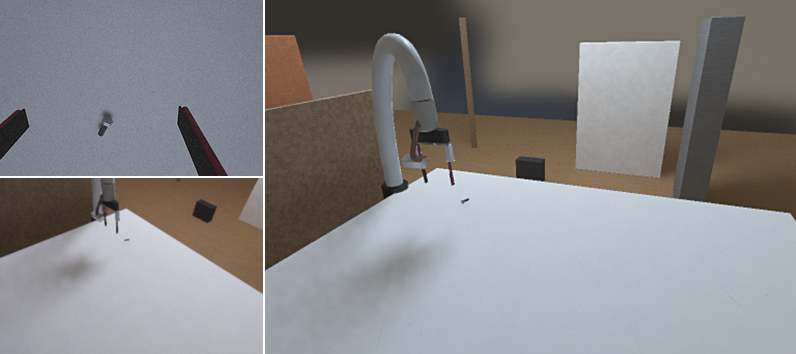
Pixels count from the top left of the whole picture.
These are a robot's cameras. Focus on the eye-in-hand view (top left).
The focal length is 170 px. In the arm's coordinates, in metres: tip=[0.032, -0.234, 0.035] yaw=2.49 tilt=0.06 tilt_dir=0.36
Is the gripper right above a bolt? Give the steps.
Bolt: at (106, 123)
Where the gripper would land: (119, 59)
Gap right in the picture ≈ -0.019 m
Gap up in the picture ≈ -0.081 m
Picture right, in the arm's axes = (cos(yaw), sin(yaw)) = (cos(2.49), sin(2.49)) = (-0.795, 0.606)
Picture up, in the arm's axes = (-sin(yaw), cos(yaw)) = (-0.606, -0.795)
Move = gap right · picture right + gap up · picture up = -0.019 · (-0.795, 0.606) + (-0.081) · (-0.606, -0.795) = (0.064, 0.053) m
Goal = tip + move = (0.032, -0.234) + (0.064, 0.053) = (0.096, -0.181) m
Length of the move = √(0.064² + 0.053²) = 0.083 m
Lined up (within 0.02 m)? 0.083 ≥ 0.02, so no
